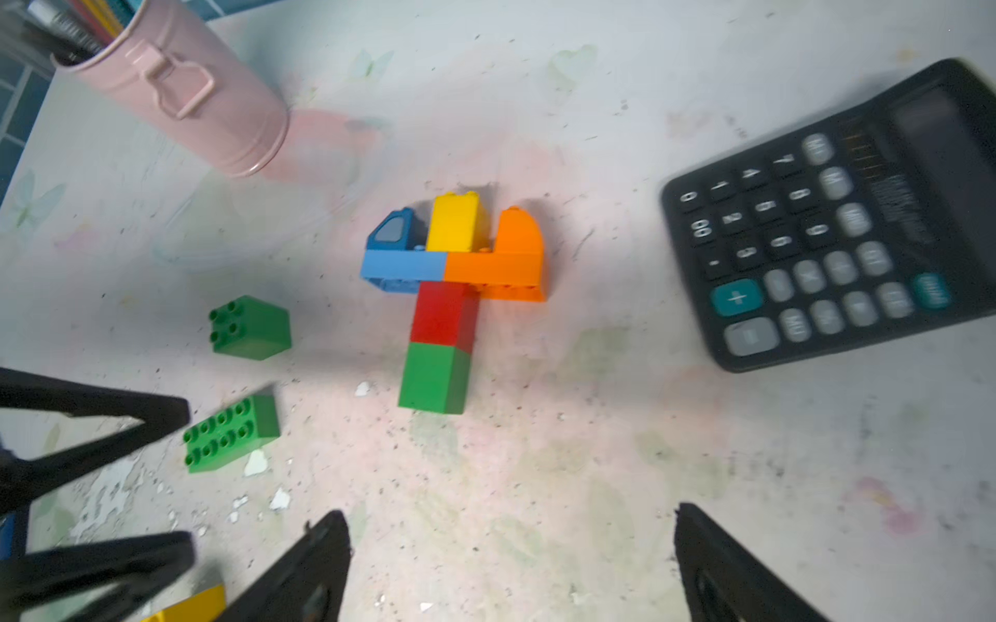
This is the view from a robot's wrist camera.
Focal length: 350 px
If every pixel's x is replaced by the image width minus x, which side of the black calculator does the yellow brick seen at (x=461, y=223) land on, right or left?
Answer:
right
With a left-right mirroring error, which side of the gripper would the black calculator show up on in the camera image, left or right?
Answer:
left
